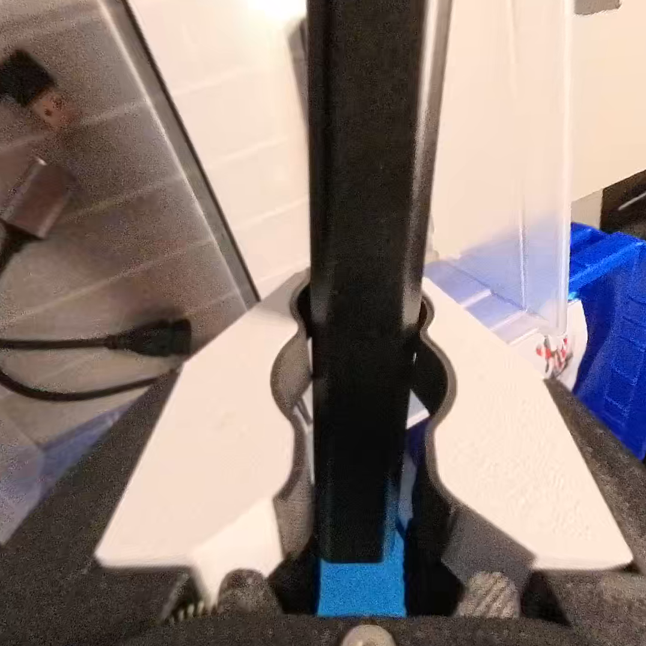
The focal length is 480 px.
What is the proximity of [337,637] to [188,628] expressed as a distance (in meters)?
0.016

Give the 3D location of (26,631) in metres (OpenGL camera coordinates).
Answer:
(-0.033, -0.035, -0.059)

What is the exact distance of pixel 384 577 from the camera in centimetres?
37.9

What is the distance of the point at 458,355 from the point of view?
100 mm

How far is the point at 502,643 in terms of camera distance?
0.165 ft

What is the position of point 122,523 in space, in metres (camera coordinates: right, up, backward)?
(-0.027, -0.028, -0.071)

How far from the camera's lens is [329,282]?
0.327 feet

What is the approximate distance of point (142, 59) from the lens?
0.709ft

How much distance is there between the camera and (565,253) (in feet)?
0.731

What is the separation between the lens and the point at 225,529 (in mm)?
68

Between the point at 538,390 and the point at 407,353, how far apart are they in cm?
2.9

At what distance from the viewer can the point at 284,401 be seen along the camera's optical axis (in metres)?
0.099

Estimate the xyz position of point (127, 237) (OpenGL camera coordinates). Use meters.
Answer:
(-0.093, 0.041, -0.245)

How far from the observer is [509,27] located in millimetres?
188
